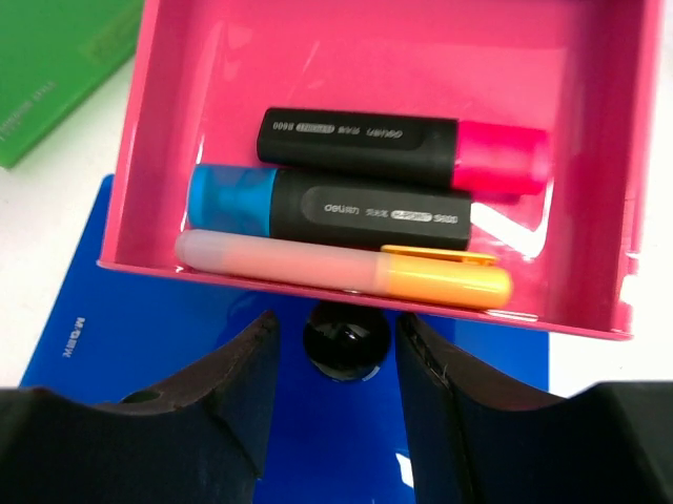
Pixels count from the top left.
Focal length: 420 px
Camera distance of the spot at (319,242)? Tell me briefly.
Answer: Estimated at 136 millimetres.
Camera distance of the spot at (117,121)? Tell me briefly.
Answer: Estimated at 316 millimetres.
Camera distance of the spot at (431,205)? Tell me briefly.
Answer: Estimated at 133 millimetres.
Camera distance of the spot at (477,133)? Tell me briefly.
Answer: Estimated at 135 millimetres.
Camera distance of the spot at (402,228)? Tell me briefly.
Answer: Estimated at 132 millimetres.
